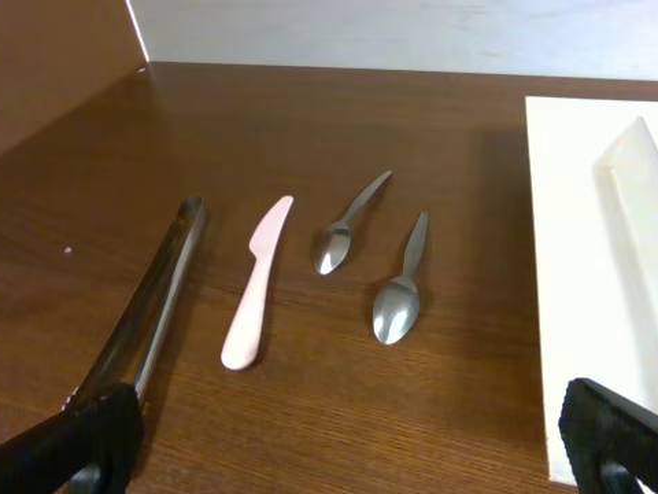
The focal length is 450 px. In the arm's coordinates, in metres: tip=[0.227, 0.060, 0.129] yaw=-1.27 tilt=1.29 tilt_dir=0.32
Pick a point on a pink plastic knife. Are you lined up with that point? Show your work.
Pink plastic knife: pixel (246, 330)
Where the gripper would land if lowered vertically: below the picture
Error right in the picture: about -0.078 m
Error up in the picture: about 0.125 m
Picture right, in the arm's axes = (cos(yaw), sin(yaw)) = (cos(-1.27), sin(-1.27)) = (0.296, -0.955)
Picture up, in the arm's axes = (-sin(yaw), cos(yaw)) = (0.955, 0.296)
Move = error right * picture right + error up * picture up = -0.078 * (0.296, -0.955) + 0.125 * (0.955, 0.296) = (0.096, 0.111) m
Target = tip + move = (0.227, 0.060) + (0.096, 0.111) = (0.323, 0.171) m
Length of the move = sqrt(0.096^2 + 0.111^2) = 0.147 m
Lined up (within 0.02 m)? 0.147 >= 0.02, so no
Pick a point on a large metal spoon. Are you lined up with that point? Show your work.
Large metal spoon: pixel (333, 238)
Where the gripper would land if lowered vertically: below the picture
Error right in the picture: about -0.024 m
Error up in the picture: about 0.200 m
Picture right, in the arm's axes = (cos(yaw), sin(yaw)) = (cos(-1.27), sin(-1.27)) = (0.296, -0.955)
Picture up, in the arm's axes = (-sin(yaw), cos(yaw)) = (0.955, 0.296)
Move = error right * picture right + error up * picture up = -0.024 * (0.296, -0.955) + 0.200 * (0.955, 0.296) = (0.184, 0.082) m
Target = tip + move = (0.227, 0.060) + (0.184, 0.082) = (0.411, 0.142) m
Length of the move = sqrt(0.184^2 + 0.082^2) = 0.201 m
Lined up (within 0.02 m)? 0.201 >= 0.02, so no
